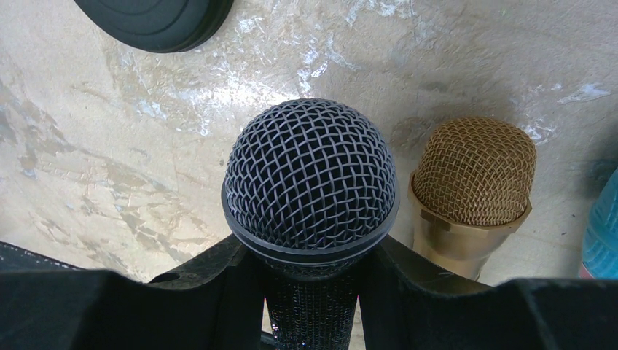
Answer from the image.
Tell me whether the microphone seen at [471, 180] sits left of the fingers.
nope
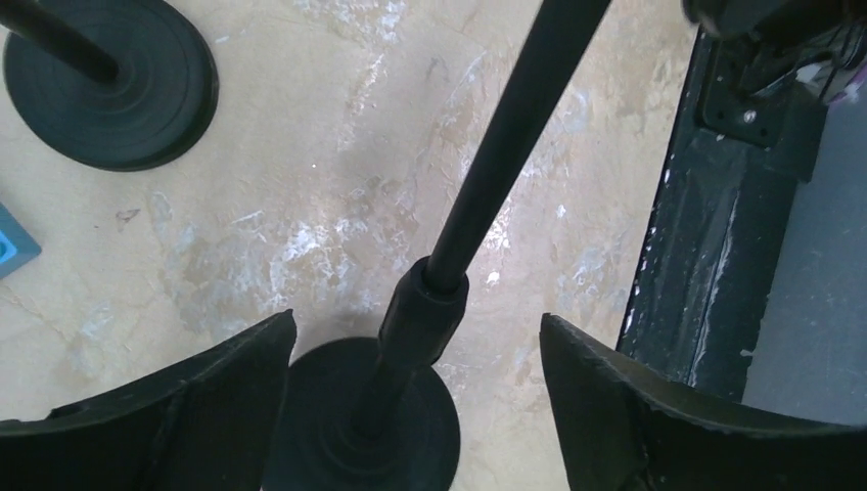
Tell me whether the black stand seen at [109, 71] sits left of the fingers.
yep
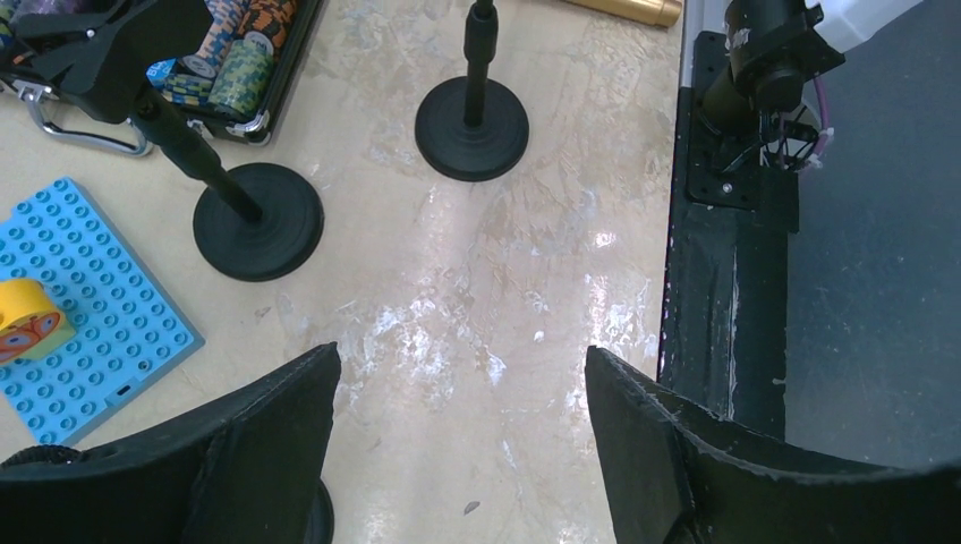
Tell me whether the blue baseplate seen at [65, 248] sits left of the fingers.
yep
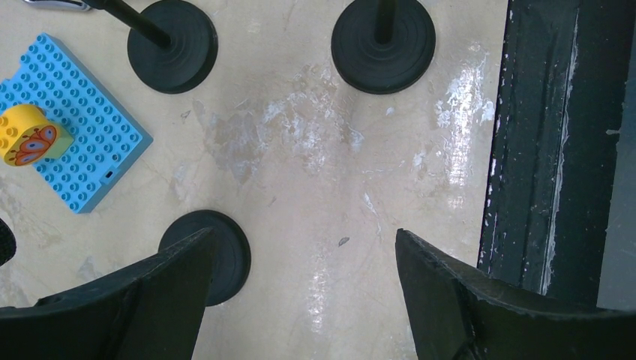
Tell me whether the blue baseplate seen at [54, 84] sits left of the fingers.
yep
